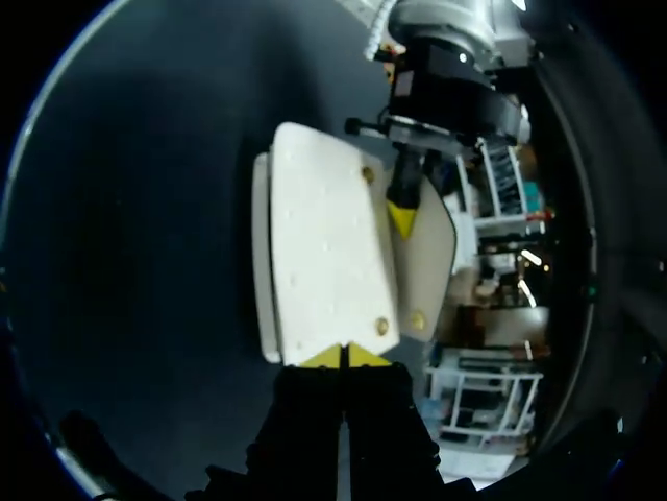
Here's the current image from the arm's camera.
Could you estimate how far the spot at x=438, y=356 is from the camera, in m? The estimated depth of the spot at x=438, y=356 from the camera is 3.135 metres.
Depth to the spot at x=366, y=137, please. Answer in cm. The z-distance from the camera to the spot at x=366, y=137 is 36.1 centimetres.
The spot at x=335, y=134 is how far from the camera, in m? The estimated depth of the spot at x=335, y=134 from the camera is 0.289 metres.
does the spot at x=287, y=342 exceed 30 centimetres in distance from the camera no
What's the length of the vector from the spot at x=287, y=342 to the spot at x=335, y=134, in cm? The straight-line distance between the spot at x=287, y=342 and the spot at x=335, y=134 is 28.4 centimetres.
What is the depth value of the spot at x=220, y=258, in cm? The range from the camera to the spot at x=220, y=258 is 15.9 centimetres.
